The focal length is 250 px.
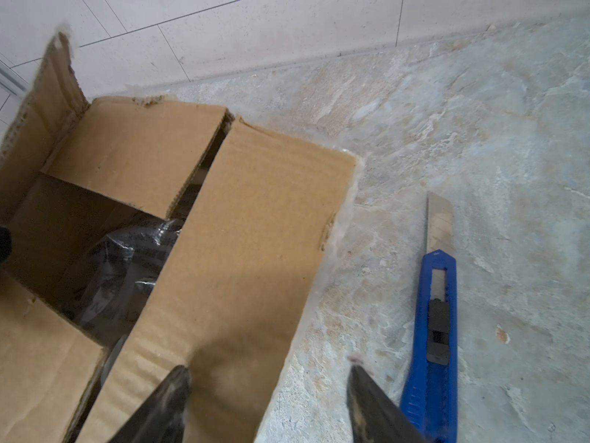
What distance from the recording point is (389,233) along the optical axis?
9.82 inches

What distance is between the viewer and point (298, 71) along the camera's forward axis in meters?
0.364

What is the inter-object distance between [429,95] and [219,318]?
0.318 meters

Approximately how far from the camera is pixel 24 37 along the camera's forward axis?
0.402m

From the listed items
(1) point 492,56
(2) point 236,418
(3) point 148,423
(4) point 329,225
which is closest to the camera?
(3) point 148,423

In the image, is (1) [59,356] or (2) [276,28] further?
(2) [276,28]

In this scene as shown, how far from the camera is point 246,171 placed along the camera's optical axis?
0.117 m

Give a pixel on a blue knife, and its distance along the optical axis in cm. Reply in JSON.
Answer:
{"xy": [437, 326], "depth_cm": 19.9}

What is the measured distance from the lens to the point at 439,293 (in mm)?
214

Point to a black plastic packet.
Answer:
(121, 276)

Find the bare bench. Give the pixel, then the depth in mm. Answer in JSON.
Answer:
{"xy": [496, 153], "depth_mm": 261}

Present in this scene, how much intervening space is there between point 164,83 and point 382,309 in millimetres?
502

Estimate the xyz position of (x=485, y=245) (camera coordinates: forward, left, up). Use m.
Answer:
(0.231, -0.157, -0.020)

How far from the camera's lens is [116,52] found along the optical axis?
41.3cm

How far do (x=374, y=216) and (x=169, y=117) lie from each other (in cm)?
20.0

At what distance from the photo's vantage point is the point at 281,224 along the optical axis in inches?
4.23

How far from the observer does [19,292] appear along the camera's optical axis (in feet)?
0.329

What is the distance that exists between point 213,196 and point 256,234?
28 mm

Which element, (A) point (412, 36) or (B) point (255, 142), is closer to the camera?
(B) point (255, 142)

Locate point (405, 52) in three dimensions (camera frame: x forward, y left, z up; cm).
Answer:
(33.5, -12.9, 18.9)
